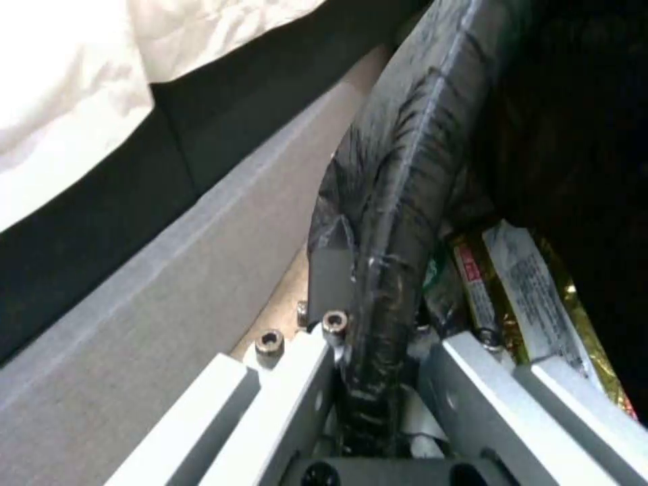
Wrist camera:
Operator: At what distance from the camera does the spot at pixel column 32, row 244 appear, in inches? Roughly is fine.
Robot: 12 inches
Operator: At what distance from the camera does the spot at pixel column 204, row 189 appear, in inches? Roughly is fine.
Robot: 19 inches
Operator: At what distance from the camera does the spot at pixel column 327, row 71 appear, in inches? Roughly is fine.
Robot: 26 inches
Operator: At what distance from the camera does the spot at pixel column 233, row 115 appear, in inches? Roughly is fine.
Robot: 19 inches
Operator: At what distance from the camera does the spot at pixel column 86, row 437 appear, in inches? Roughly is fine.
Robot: 15 inches
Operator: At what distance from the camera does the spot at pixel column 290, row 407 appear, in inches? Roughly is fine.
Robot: 3 inches
